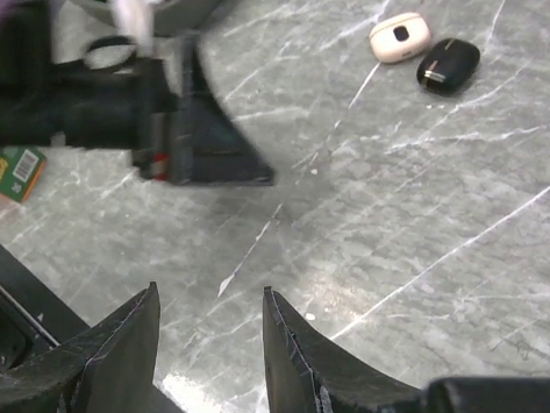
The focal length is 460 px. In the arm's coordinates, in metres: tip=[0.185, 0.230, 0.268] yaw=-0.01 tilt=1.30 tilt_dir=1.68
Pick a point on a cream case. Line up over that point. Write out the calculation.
Cream case: pixel (398, 37)
Where the gripper would land: (341, 384)
Offset right in the picture ≈ 0.087 m
Offset up in the picture ≈ 0.316 m
Picture right, in the arm's axes = (cos(yaw), sin(yaw)) = (cos(-0.01), sin(-0.01)) = (1.000, -0.010)
Picture up, in the arm's axes = (-sin(yaw), cos(yaw)) = (0.010, 1.000)
Move = offset right × picture right + offset up × picture up = 0.087 × (1.000, -0.010) + 0.316 × (0.010, 1.000) = (0.090, 0.315) m
Target = tip + move = (0.185, 0.230) + (0.090, 0.315) = (0.275, 0.545) m
Length of the move = √(0.090² + 0.315²) = 0.328 m
Lined up to begin with (within 0.02 m)? 0.328 ≥ 0.02, so no
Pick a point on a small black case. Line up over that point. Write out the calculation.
Small black case: pixel (450, 63)
Where the gripper would land: (341, 384)
Offset right in the picture ≈ 0.126 m
Offset up in the picture ≈ 0.271 m
Picture right, in the arm's axes = (cos(yaw), sin(yaw)) = (cos(-0.01), sin(-0.01)) = (1.000, -0.010)
Picture up, in the arm's axes = (-sin(yaw), cos(yaw)) = (0.010, 1.000)
Move = offset right × picture right + offset up × picture up = 0.126 × (1.000, -0.010) + 0.271 × (0.010, 1.000) = (0.129, 0.270) m
Target = tip + move = (0.185, 0.230) + (0.129, 0.270) = (0.314, 0.500) m
Length of the move = √(0.129² + 0.270²) = 0.299 m
Lined up to begin with (within 0.02 m)? 0.299 ≥ 0.02, so no
